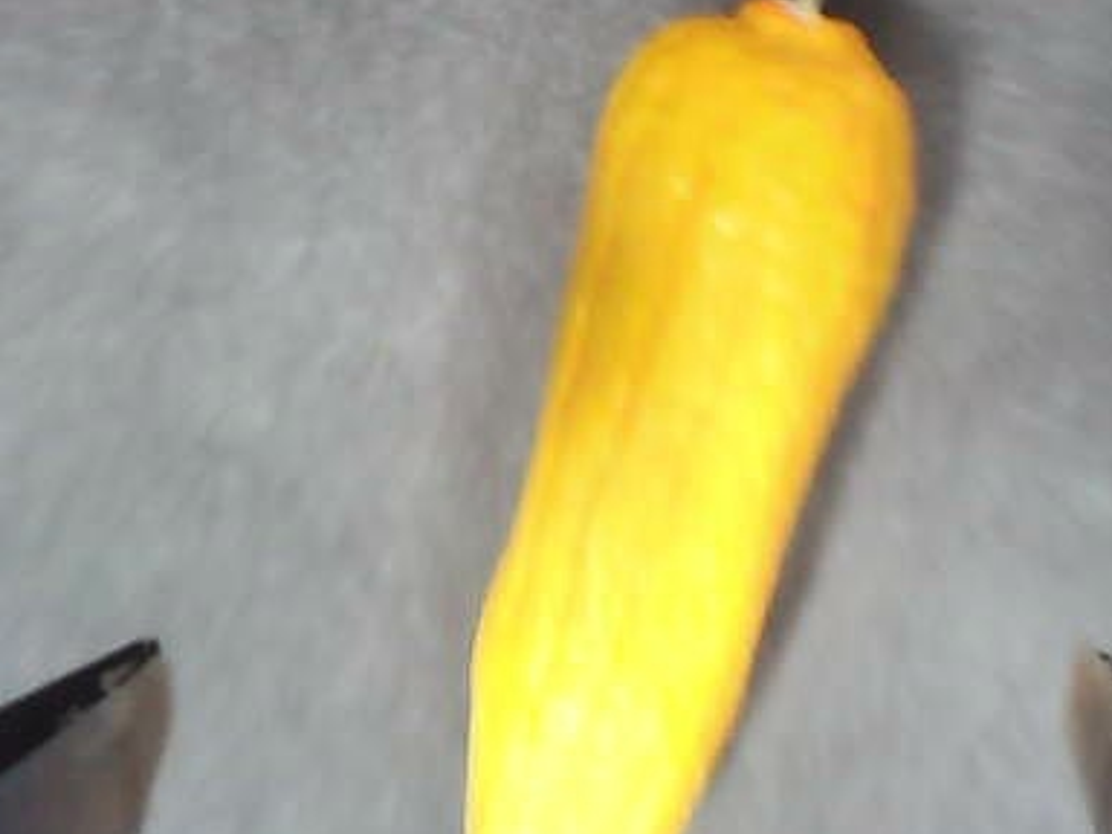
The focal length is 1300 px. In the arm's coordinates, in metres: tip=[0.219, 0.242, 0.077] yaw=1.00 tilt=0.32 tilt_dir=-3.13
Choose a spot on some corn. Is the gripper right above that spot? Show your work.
Corn: at (681, 464)
Going straight down, the gripper lands at: (692, 596)
Offset right in the picture ≈ -0.002 m
Offset up in the picture ≈ 0.018 m
Picture right, in the arm's axes = (cos(yaw), sin(yaw)) = (cos(1.00), sin(1.00)) = (0.540, 0.841)
Picture up, in the arm's axes = (-sin(yaw), cos(yaw)) = (-0.841, 0.540)
Move = offset right × picture right + offset up × picture up = -0.002 × (0.540, 0.841) + 0.018 × (-0.841, 0.540) = (-0.016, 0.008) m
New position = tip + move = (0.219, 0.242) + (-0.016, 0.008) = (0.203, 0.250) m
Distance to move = √((-0.016)² + 0.008²) = 0.018 m
Lined up (within 0.02 m)? 0.018 < 0.02, so yes
